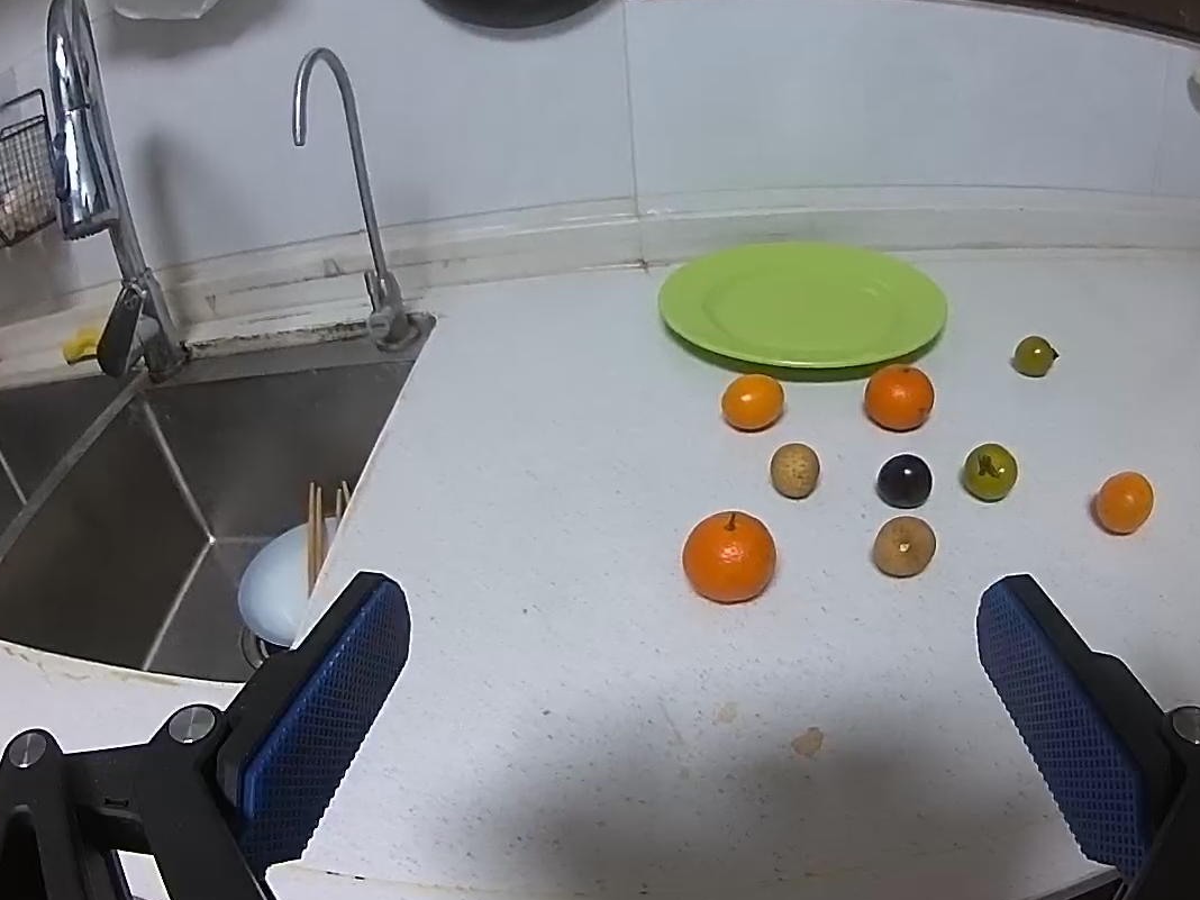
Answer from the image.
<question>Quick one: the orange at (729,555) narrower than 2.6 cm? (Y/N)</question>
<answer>N</answer>
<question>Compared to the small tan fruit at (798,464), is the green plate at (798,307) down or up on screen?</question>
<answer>up</answer>
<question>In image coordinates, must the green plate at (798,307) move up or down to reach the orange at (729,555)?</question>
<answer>down</answer>
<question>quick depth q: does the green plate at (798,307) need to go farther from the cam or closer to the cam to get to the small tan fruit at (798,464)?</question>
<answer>closer</answer>
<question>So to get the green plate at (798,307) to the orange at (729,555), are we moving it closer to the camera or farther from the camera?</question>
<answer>closer</answer>
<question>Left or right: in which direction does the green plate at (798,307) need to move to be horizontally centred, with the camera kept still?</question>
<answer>left</answer>
